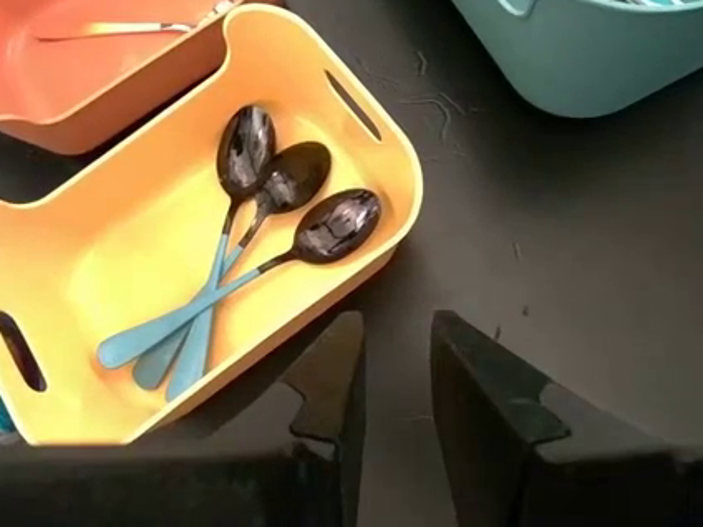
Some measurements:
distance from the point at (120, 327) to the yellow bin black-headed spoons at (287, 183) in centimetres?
Best guess: 12.7 cm.
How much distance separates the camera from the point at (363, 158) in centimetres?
Looks like 29.5 cm.
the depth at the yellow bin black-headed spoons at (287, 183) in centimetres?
It's 30.5 cm away.
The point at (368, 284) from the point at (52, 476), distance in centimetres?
~26.7 cm
